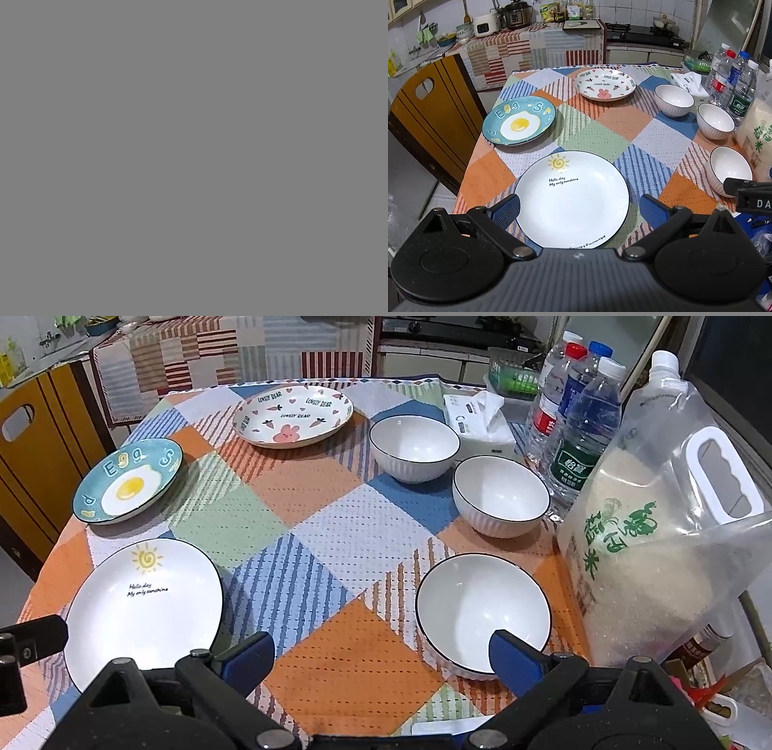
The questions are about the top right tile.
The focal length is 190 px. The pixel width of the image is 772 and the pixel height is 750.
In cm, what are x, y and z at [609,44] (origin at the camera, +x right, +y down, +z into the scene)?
(23.2, -86.0, 129.1)

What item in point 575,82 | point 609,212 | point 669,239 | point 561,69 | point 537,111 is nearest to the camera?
point 669,239

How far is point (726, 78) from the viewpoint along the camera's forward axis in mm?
444

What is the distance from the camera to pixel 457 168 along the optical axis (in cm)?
60.0

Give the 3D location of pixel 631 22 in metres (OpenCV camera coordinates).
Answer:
(0.503, -1.271, 1.466)

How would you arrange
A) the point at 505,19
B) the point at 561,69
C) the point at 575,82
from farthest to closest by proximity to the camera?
the point at 505,19
the point at 561,69
the point at 575,82

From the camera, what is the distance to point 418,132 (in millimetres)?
421

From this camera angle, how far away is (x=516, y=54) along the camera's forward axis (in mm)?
1293

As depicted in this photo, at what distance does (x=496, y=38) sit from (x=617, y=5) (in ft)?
3.652

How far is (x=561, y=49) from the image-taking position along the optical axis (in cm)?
129.9

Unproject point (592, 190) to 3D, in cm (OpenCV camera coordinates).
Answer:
(2.3, 6.5, 35.9)

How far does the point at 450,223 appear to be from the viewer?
0.230 ft

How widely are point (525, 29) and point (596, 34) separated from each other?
0.563 metres

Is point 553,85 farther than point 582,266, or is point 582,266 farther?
point 553,85

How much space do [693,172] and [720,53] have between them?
45.9 cm

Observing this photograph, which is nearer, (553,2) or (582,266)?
(582,266)

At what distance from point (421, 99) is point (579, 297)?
68.4cm

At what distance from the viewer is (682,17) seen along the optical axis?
124.0 cm

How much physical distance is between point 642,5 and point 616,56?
695 mm

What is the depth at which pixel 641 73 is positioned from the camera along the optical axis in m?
0.674

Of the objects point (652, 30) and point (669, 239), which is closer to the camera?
point (669, 239)

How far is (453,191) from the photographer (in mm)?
566

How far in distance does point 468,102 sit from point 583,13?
53.64 inches
